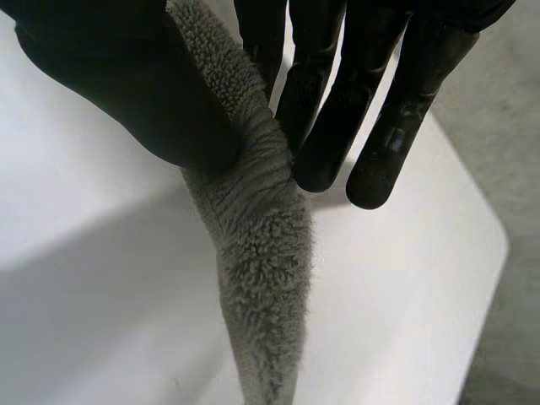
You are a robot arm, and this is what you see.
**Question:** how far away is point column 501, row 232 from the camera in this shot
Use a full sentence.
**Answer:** The estimated depth of point column 501, row 232 from the camera is 626mm.

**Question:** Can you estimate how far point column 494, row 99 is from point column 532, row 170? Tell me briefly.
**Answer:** Point column 532, row 170 and point column 494, row 99 are 145mm apart.

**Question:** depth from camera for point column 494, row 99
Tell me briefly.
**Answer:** The camera is separated from point column 494, row 99 by 584mm.

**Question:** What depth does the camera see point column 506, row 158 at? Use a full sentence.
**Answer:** The distance between the camera and point column 506, row 158 comes out to 608mm.

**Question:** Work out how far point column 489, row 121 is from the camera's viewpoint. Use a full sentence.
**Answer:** The distance between the camera and point column 489, row 121 comes out to 602mm.

